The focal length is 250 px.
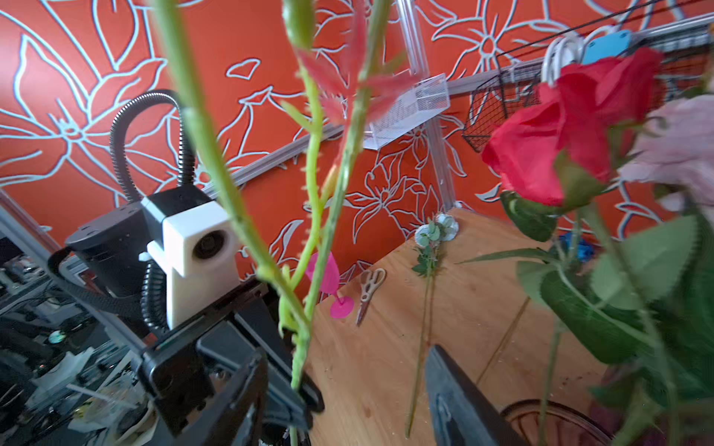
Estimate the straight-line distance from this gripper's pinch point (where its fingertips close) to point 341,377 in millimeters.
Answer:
537

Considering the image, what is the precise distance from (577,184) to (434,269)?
630 mm

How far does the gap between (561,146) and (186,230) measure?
0.194 metres

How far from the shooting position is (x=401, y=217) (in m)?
0.905

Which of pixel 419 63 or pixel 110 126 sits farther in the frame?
pixel 419 63

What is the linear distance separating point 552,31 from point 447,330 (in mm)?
581

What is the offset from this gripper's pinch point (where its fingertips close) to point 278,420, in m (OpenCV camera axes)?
(-0.043, 0.062, 0.053)

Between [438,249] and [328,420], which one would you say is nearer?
[328,420]

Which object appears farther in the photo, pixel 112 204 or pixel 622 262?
pixel 112 204

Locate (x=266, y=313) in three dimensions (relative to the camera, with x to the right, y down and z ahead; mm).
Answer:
(-59, 64, 178)

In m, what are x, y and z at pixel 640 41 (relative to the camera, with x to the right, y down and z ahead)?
(0.420, -0.236, 0.360)

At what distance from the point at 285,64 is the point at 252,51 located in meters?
0.076

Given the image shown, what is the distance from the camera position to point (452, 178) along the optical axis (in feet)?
2.978

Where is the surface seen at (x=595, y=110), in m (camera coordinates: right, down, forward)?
(0.120, -0.048, 0.121)

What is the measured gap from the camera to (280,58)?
0.615 m

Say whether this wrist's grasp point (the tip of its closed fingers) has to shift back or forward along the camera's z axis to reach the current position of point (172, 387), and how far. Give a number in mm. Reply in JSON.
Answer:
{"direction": "forward", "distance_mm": 54}

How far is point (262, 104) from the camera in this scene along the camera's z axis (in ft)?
2.048

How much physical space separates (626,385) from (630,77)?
0.163 metres

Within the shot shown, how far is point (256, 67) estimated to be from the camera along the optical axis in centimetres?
59.9

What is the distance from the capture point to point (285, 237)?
0.742 meters

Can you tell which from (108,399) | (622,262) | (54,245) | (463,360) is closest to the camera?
(622,262)

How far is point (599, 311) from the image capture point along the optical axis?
0.134 metres

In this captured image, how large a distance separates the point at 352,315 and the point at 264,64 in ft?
2.095

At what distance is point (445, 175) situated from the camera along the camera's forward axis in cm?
91.3

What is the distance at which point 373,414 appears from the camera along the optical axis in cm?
46.8

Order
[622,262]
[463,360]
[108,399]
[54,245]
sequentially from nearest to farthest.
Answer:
[622,262], [463,360], [54,245], [108,399]

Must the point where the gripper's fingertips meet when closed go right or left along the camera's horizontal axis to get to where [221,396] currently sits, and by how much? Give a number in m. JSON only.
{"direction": "left", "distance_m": 0.036}
